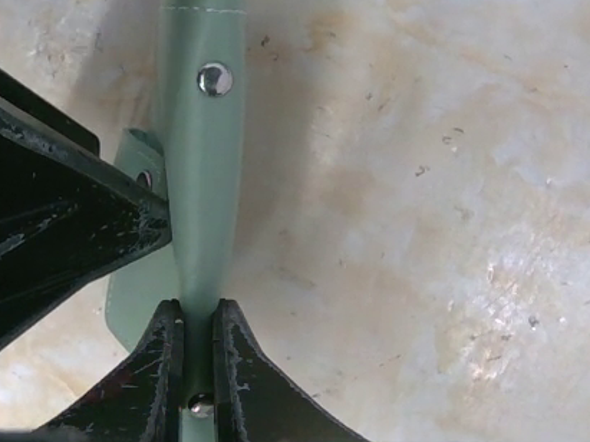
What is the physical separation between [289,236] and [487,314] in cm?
6.3

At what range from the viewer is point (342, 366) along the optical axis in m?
0.198

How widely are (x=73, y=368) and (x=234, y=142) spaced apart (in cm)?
12.6

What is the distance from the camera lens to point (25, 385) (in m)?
0.212

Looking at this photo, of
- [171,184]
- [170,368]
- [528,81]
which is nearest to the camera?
[170,368]

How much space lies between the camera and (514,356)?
19.2cm

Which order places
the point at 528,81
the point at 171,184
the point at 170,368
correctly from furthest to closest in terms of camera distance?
the point at 528,81
the point at 171,184
the point at 170,368

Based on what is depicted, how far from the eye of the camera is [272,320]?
0.199 m

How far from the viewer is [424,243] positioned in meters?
0.191

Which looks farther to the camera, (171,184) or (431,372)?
(431,372)

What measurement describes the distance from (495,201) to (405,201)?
2.5cm

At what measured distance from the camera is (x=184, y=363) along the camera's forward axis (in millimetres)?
118

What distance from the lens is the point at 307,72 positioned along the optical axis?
189 mm

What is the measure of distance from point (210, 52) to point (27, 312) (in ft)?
0.226

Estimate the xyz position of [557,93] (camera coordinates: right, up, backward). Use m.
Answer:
(0.072, 0.035, -0.182)

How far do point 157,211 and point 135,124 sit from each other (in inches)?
2.29

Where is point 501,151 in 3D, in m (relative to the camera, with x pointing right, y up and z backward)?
(0.058, 0.020, -0.186)

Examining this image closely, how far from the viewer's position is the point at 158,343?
4.29 inches

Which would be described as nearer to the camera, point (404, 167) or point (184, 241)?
point (184, 241)

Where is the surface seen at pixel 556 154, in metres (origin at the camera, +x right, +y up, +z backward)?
(0.073, 0.019, -0.184)

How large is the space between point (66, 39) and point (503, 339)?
165mm

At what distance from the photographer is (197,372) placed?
0.426 feet

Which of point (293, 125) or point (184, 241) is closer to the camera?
point (184, 241)
